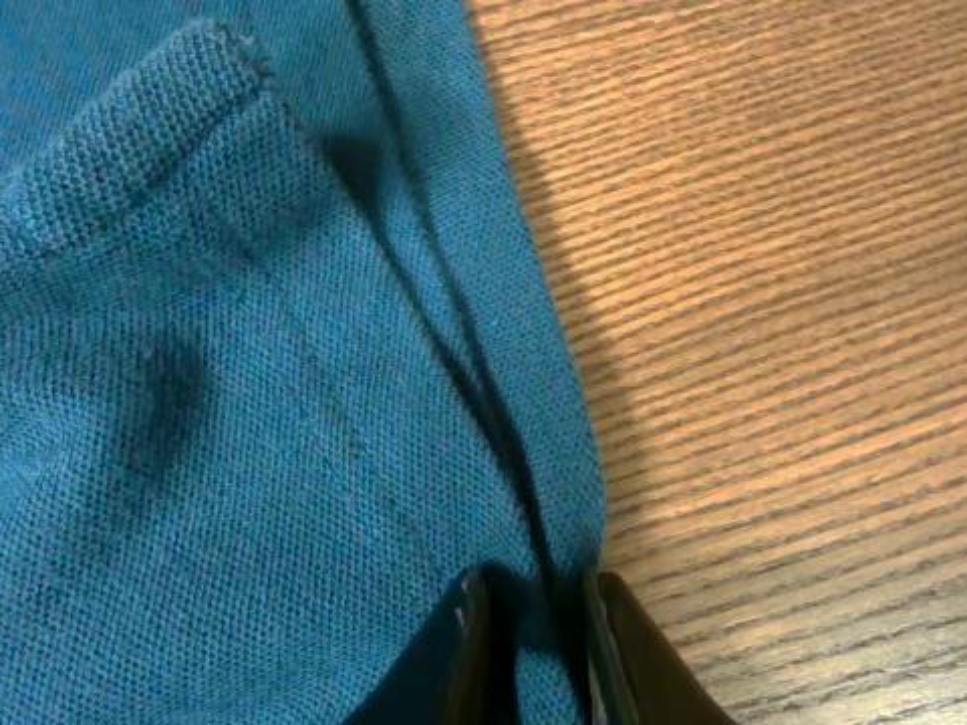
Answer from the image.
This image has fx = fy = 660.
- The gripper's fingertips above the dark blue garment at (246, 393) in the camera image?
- No.
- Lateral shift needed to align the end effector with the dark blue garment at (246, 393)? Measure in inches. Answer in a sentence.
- Lining my fingers up with the dark blue garment at (246, 393) takes a sideways move of 1.9 inches left.
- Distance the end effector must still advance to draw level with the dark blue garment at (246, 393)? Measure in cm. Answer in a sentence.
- The forward distance from the fingertips along the approach axis to the dark blue garment at (246, 393) is 2.1 centimetres.
